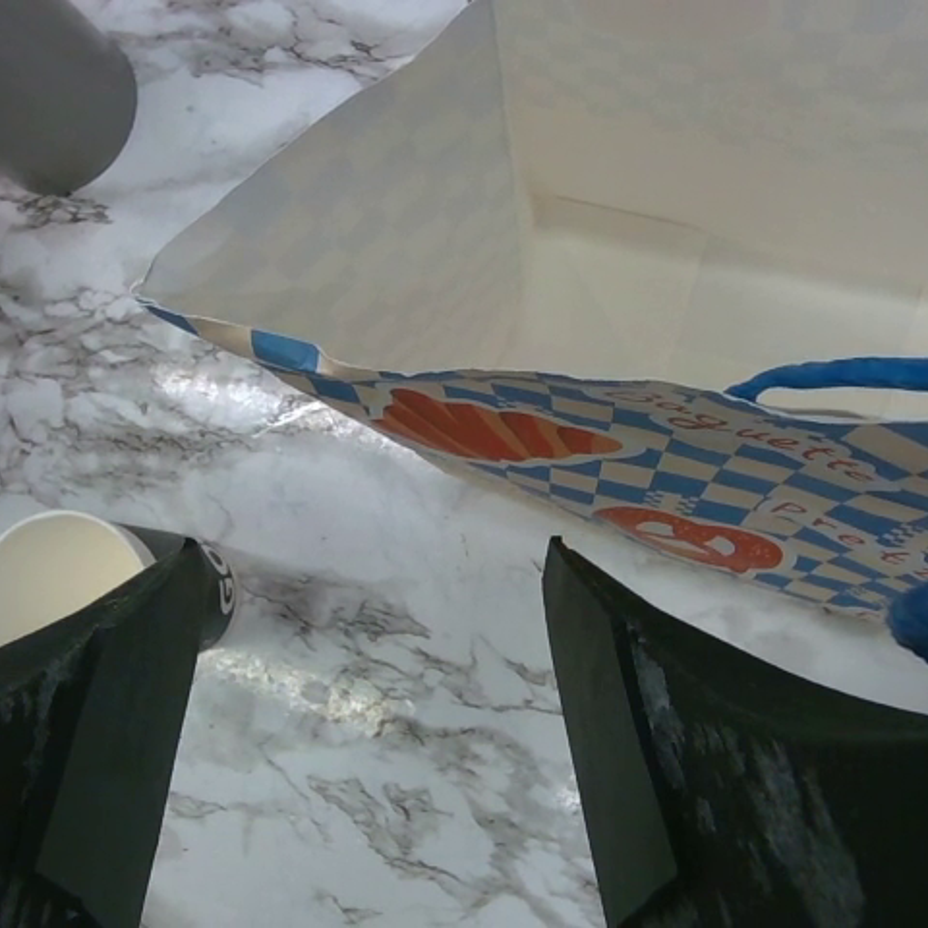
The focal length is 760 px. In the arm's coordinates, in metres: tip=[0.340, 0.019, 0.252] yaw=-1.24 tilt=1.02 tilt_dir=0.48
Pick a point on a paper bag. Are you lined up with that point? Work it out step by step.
Paper bag: pixel (598, 207)
Going straight down, the gripper lands at: (509, 567)
Gap right in the image ≈ 0.052 m
Gap up in the image ≈ 0.179 m
Image right, in the arm's axes = (cos(yaw), sin(yaw)) = (cos(-1.24), sin(-1.24)) = (0.325, -0.946)
Image up, in the arm's axes = (-sin(yaw), cos(yaw)) = (0.946, 0.325)
Move = gap right * image right + gap up * image up = 0.052 * (0.325, -0.946) + 0.179 * (0.946, 0.325) = (0.186, 0.009) m
Goal = tip + move = (0.340, 0.019) + (0.186, 0.009) = (0.526, 0.028) m
Length of the move = sqrt(0.186^2 + 0.009^2) = 0.186 m
Lined up (within 0.02 m)? 0.186 >= 0.02, so no
